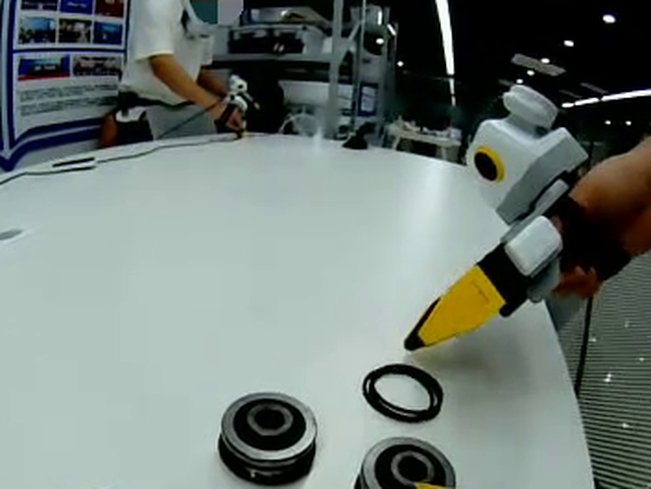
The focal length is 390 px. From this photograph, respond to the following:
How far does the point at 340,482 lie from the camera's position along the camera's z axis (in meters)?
0.145

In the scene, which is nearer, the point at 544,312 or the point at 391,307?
the point at 391,307

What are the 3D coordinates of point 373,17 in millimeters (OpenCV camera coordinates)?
(508, -2065, 3107)

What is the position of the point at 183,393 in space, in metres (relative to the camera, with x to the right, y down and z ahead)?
(-0.073, 0.077, 0.182)

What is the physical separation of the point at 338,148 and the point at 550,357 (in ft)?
4.023

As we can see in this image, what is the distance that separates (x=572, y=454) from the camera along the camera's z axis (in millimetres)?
170

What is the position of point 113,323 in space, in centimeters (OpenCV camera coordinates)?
(-14.2, 5.0, 23.0)

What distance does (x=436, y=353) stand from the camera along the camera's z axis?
252 mm

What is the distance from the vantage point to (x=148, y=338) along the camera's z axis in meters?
0.222

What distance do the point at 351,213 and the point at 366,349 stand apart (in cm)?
33.5

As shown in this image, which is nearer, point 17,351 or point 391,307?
point 17,351

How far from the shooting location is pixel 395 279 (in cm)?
35.7

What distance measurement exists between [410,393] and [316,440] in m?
0.068

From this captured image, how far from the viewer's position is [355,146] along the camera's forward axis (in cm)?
149.3

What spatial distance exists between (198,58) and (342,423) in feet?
5.424

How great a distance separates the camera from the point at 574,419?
7.86 inches

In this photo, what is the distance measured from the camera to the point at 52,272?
288 millimetres

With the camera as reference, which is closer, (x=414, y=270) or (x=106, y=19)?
(x=414, y=270)

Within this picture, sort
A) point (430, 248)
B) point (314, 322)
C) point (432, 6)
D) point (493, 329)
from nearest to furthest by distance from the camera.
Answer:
point (314, 322) < point (493, 329) < point (430, 248) < point (432, 6)

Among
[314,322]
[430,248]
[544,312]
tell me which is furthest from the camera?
[430,248]

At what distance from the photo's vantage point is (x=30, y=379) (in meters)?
0.164

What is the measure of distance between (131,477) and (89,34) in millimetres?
2739

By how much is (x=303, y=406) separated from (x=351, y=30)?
3.193 m
